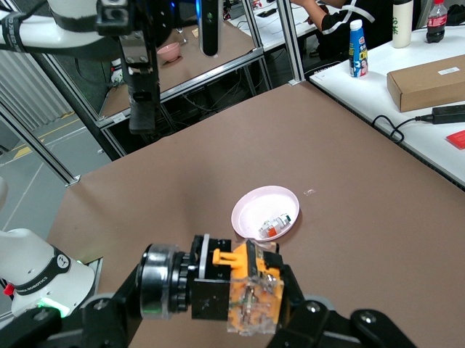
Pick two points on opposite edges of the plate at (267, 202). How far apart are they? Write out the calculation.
Physical size ≈ 18.0 cm
Edge pixels: (232, 213), (298, 213)
Size in the image = 298 - 232 = 66 px
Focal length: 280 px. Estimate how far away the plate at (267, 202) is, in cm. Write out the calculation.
Depth = focal length · physical size / size in the image = 280 · 18.0 / 66 = 76.4 cm
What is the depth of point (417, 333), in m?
0.459
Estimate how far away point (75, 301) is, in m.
0.710
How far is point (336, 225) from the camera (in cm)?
66.7
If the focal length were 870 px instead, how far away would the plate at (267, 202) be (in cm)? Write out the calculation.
Depth = focal length · physical size / size in the image = 870 · 18.0 / 66 = 237.3 cm
